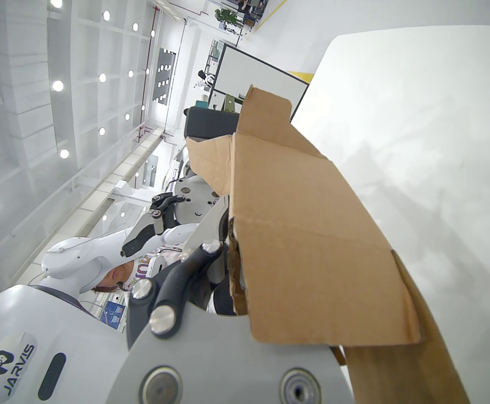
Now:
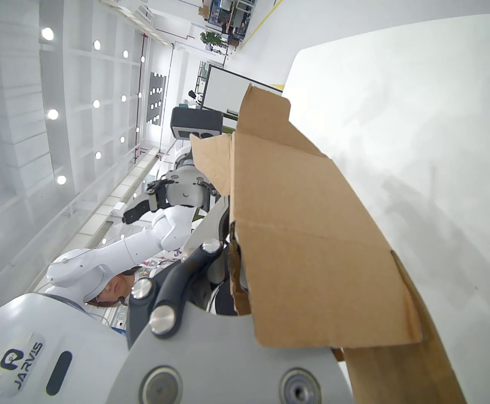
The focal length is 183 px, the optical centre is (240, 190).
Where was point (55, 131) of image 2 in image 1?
[59, 104]
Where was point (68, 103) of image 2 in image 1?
[74, 75]
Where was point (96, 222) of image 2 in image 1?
[97, 198]
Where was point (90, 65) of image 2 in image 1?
[98, 37]
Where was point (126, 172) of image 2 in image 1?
[129, 150]
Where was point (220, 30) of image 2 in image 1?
[236, 7]
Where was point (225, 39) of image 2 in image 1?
[240, 18]
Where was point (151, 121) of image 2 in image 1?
[157, 100]
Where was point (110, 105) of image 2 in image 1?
[117, 80]
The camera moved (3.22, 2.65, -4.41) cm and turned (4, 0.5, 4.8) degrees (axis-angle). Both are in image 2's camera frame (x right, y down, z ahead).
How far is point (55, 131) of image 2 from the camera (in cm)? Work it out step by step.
In image 1: (59, 104)
Lens distortion: too large to triangulate
Depth ~ 380.6 cm
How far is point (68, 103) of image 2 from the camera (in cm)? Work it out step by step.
In image 1: (74, 75)
Lens distortion: too large to triangulate
Depth ~ 378.7 cm
